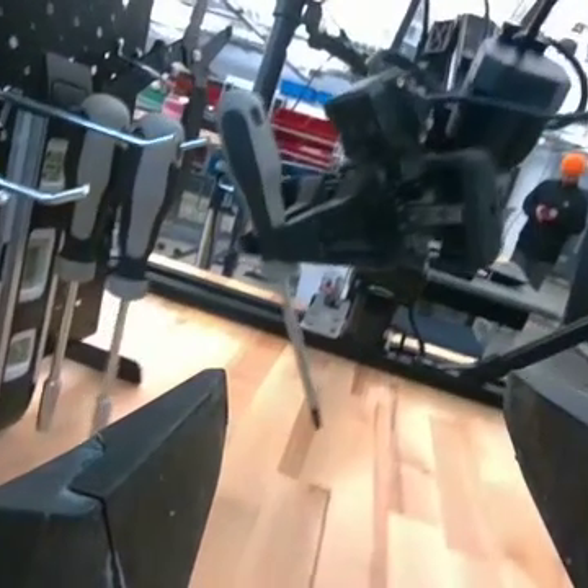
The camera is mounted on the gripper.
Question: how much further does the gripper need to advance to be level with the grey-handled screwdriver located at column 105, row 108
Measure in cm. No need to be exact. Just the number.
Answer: 21

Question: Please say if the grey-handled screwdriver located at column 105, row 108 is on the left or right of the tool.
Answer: left

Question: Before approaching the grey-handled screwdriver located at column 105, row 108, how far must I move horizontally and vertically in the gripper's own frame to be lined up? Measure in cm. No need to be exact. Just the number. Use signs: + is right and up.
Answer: -13, 6

